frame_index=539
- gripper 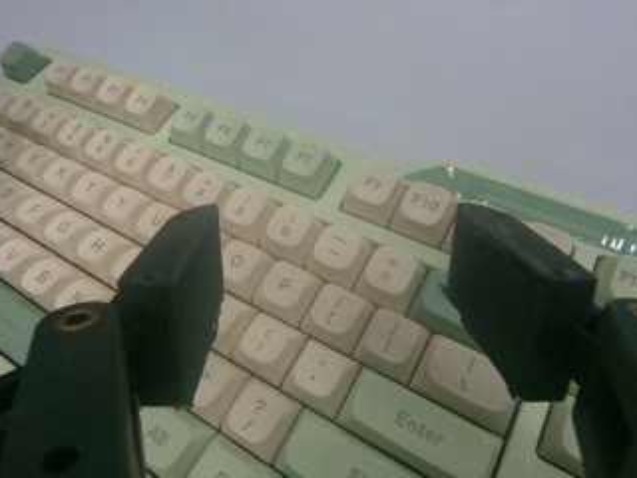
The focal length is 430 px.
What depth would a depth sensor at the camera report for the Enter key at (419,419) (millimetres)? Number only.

116

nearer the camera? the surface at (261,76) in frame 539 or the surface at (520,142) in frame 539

surface at (520,142) in frame 539

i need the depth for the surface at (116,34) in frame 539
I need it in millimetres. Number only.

296

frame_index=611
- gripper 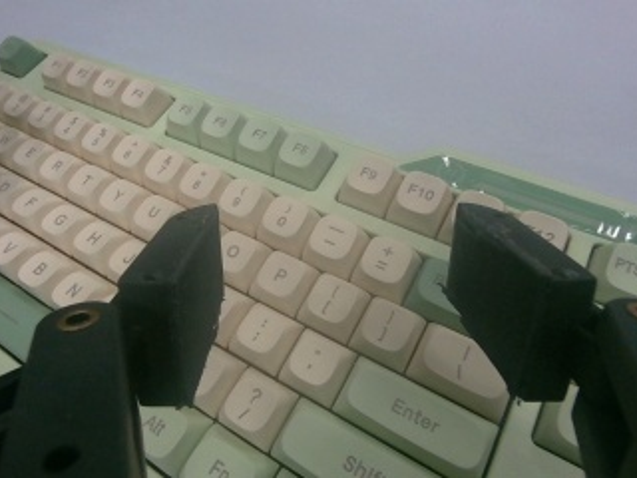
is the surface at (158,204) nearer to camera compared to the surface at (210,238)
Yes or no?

No.

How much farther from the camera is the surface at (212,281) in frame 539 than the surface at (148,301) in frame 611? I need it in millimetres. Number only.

21

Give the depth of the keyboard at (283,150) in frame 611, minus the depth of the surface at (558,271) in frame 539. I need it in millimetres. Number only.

92

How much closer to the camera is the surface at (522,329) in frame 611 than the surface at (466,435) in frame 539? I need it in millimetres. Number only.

36

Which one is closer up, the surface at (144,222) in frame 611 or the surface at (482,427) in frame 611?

surface at (482,427) in frame 611

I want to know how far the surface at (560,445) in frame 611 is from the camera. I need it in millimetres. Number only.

110

